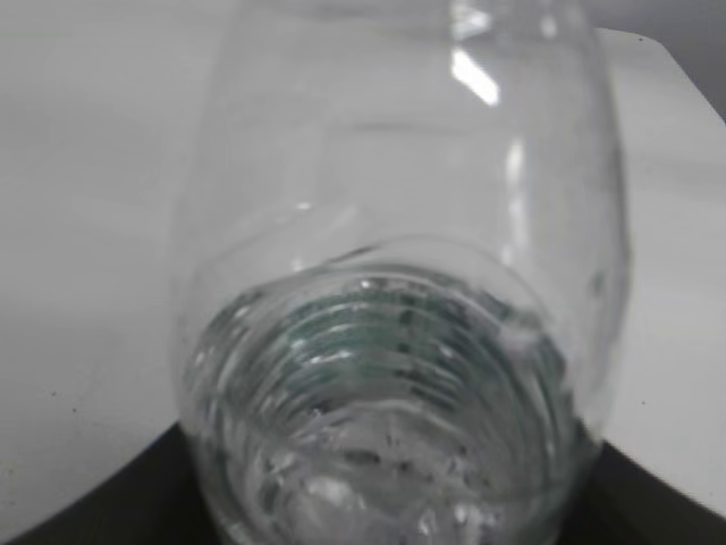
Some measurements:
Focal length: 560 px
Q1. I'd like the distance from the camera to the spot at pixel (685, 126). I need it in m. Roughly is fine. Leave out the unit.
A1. 0.31

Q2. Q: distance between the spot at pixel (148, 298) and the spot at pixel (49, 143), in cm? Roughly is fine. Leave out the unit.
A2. 10

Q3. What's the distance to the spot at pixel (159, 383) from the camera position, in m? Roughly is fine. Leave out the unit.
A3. 0.16

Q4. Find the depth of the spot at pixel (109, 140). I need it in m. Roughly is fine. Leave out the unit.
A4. 0.24

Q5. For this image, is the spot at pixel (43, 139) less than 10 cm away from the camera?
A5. no

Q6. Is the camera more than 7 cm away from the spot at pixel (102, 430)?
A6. yes

